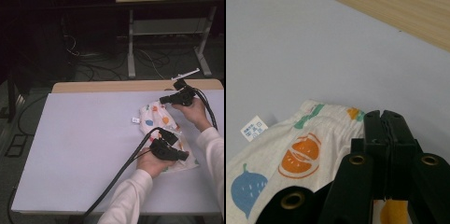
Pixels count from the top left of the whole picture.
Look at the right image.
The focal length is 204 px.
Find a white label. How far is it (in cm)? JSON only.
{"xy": [253, 128], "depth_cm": 18.8}
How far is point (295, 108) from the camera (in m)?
0.196
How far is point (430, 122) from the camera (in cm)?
16.2
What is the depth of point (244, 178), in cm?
14.5
